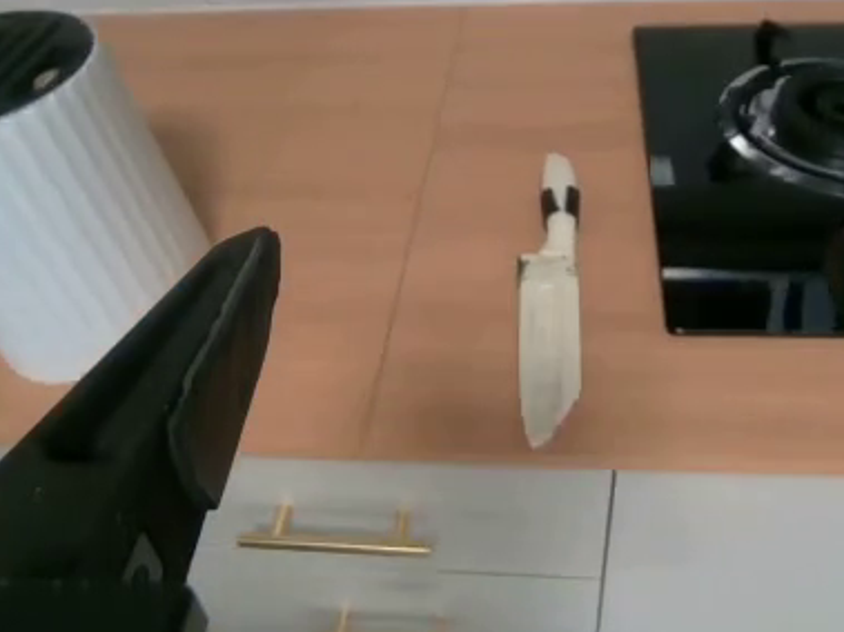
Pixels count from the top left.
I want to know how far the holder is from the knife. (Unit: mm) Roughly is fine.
311mm.
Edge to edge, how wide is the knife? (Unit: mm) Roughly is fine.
40mm.
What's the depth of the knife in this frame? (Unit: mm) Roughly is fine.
450mm.
